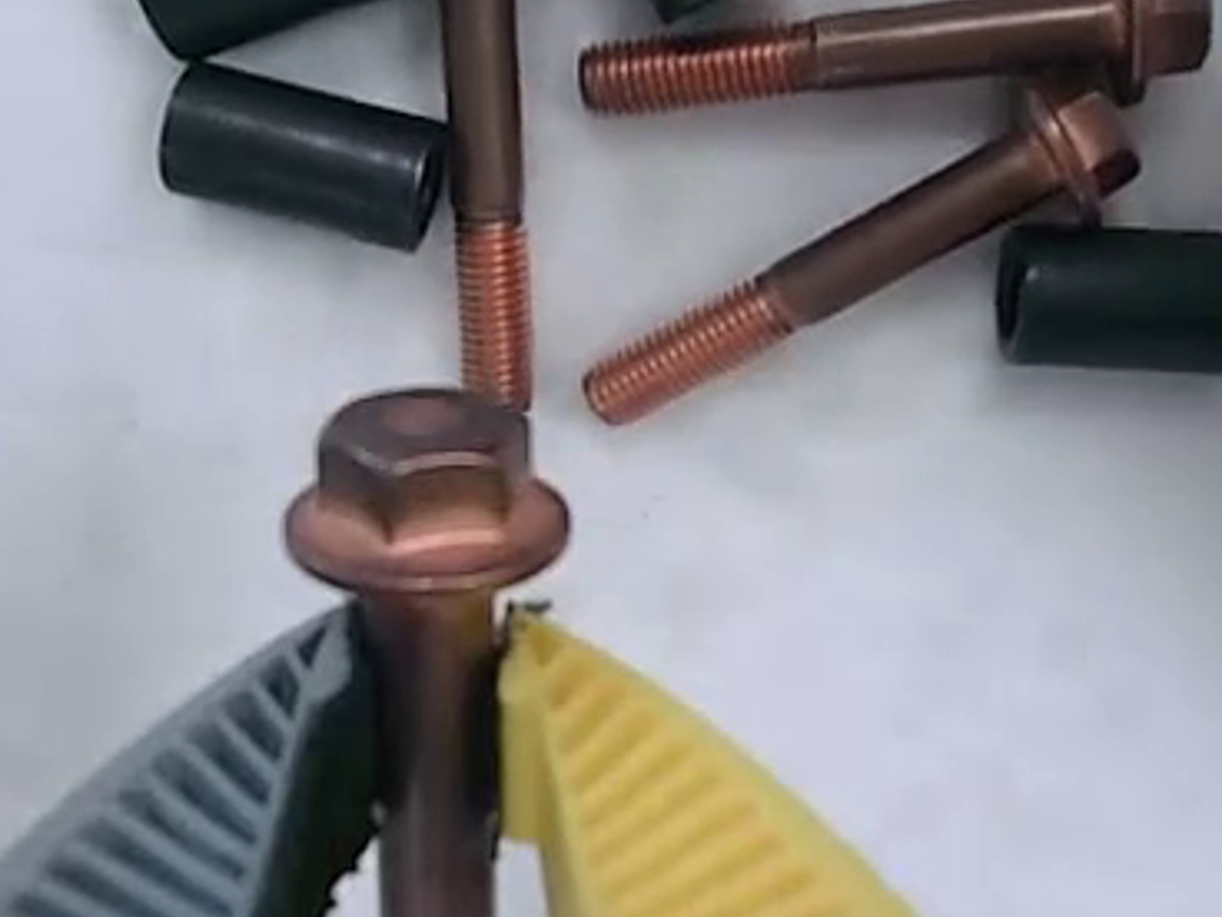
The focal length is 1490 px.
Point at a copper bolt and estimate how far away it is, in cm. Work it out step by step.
Pixel: (1067, 147)
Opposite edges: (682, 395), (1117, 113)
Span in the image = √((1117 - 682)² + (395 - 113)²) = 518 px
Actual span ≈ 6.7 cm
Depth = focal length × actual span / span in the image = 1490 × 6.7 / 518 = 19.3 cm
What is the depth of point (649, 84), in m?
0.20
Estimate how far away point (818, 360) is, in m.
0.21
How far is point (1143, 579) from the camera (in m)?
0.21
